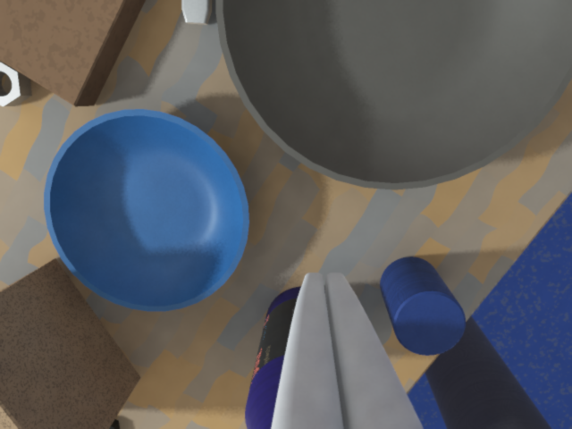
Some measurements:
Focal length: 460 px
Q1. If I want the jaws centered on the spot at pixel [557, 183] vertically in the wrist view, how far up or down do I go (centimetres)?
A1. A correction of 2.3 cm up.

Q2. For alignment with the box seen at [57, 357], would you move the gripper left or right?
A2. Left for the box seen at [57, 357].

Q3. From the jaws, how far left or right is the nut seen at [17, 88] (centimetres)?
A3. 14.9 cm to the left.

Q4. Across and up/down, how far is the cylinder seen at [421, 307] from where the TCP is pointing (centimetres)?
A4. Go 4.6 cm to the right and 2.3 cm down.

